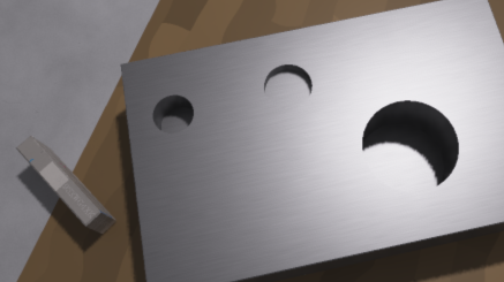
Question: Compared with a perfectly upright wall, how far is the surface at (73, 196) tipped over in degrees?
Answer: Approx. 89°.

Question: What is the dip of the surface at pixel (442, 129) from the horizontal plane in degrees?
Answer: Approx. 90°.

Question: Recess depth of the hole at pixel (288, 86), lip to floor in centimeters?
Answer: Approx. 0.7 cm.

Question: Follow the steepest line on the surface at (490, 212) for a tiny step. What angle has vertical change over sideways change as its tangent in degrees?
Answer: Approx. 0°.

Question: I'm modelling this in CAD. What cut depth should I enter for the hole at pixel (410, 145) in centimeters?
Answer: Approx. 3.6 cm.

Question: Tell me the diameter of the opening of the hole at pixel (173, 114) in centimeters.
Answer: Approx. 2.1 cm.

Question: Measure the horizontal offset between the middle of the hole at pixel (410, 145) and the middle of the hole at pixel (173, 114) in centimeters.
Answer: Approx. 12.2 cm.

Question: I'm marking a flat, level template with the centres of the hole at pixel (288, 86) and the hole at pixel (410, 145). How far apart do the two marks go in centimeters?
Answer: Approx. 7.0 cm.

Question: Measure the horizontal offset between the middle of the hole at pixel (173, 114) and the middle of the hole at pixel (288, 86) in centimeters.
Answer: Approx. 6.1 cm.

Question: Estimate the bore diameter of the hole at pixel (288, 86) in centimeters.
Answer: Approx. 2.5 cm.

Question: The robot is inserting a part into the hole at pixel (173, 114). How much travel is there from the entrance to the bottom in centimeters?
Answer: Approx. 1.7 cm.

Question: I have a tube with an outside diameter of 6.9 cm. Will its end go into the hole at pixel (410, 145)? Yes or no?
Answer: No.

